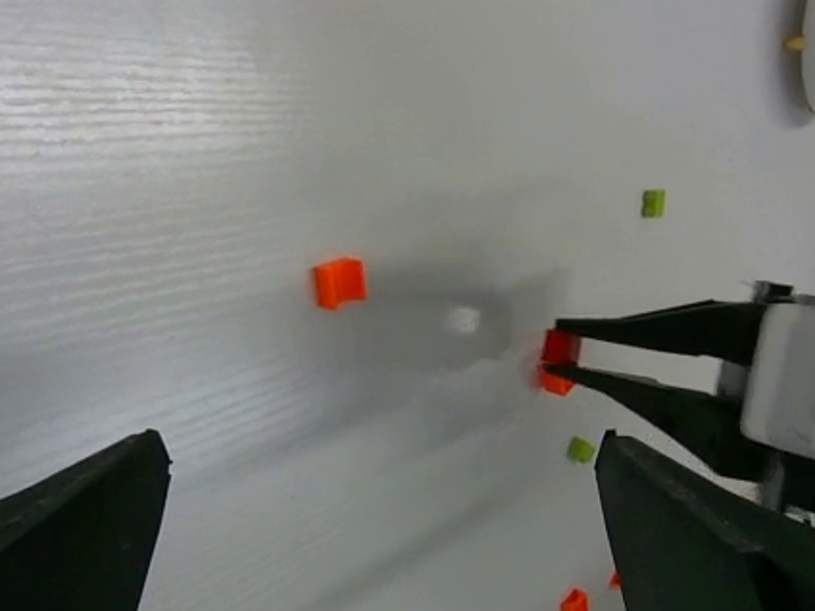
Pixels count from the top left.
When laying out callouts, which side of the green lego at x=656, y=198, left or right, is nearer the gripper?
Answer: left
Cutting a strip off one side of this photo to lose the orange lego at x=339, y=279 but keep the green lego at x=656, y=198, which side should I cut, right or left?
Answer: left
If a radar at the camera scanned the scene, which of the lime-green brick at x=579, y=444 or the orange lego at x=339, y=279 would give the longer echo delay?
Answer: the lime-green brick
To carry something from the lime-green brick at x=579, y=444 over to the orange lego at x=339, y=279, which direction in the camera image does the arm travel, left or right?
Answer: left
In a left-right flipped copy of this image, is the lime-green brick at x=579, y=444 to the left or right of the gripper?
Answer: left
